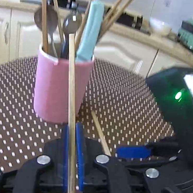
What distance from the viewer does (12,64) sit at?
1.157 feet

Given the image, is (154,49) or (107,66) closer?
(107,66)

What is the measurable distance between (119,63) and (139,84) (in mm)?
357

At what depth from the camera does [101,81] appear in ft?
1.347

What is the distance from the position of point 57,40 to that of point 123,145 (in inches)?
7.93

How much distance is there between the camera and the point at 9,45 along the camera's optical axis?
0.852m

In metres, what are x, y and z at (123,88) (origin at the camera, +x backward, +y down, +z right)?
(-0.411, -0.020, 0.070)

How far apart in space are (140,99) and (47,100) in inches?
9.76

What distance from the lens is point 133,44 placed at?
0.726m

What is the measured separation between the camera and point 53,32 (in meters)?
0.223

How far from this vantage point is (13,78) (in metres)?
0.311

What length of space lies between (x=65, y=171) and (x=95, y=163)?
0.017 m

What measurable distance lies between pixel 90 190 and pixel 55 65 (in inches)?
6.17

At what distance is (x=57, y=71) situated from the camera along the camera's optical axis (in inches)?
7.82

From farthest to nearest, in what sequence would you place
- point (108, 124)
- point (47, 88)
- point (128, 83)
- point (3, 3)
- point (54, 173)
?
1. point (3, 3)
2. point (128, 83)
3. point (108, 124)
4. point (47, 88)
5. point (54, 173)

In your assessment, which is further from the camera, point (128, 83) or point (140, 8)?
point (140, 8)

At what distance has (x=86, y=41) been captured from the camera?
0.758 feet

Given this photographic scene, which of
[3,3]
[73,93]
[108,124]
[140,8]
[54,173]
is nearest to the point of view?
[54,173]

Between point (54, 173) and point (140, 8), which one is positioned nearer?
point (54, 173)

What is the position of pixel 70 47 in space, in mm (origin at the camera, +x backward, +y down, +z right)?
(-157, -50, -26)

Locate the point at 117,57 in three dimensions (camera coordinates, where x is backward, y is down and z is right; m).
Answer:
(-0.778, -0.193, 0.105)

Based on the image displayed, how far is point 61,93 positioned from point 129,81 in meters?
0.282

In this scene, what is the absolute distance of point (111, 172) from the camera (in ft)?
0.251
